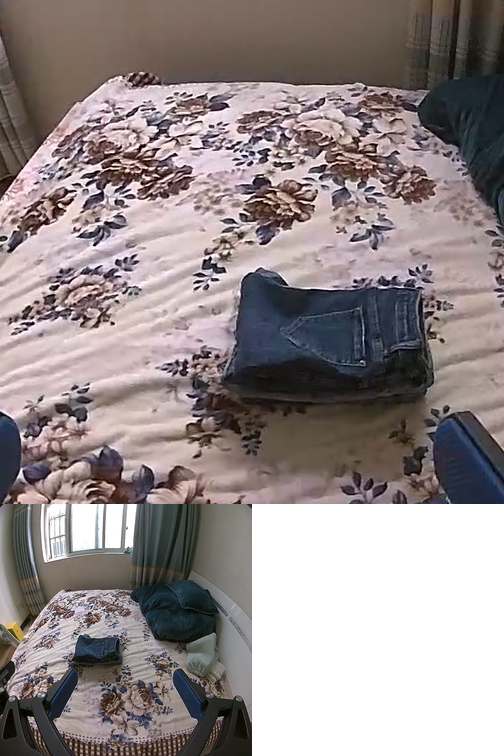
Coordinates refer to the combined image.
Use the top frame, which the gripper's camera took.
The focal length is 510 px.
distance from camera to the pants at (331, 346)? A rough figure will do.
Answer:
Roughly 27 inches
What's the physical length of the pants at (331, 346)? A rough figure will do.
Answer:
Roughly 11 inches
